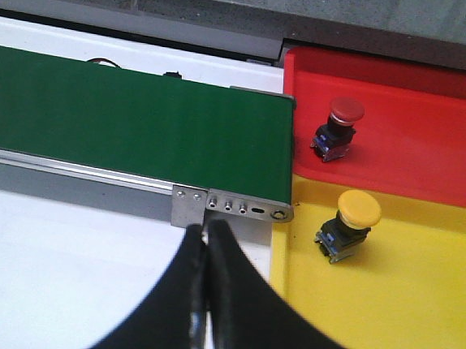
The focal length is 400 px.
(1) Which side edge, left or right, would the yellow button seen at (360, 210) leave the frame through if it took the shortest horizontal path out?
Solution: right
(2) If you stood opposite the camera facing the lens, which side is the red button seen at (346, 109) on, left or right?
Solution: left
(3) Splitting the image down the middle, would the right piece hold less or more of the yellow button seen at (360, 210) than the left piece?
Solution: more
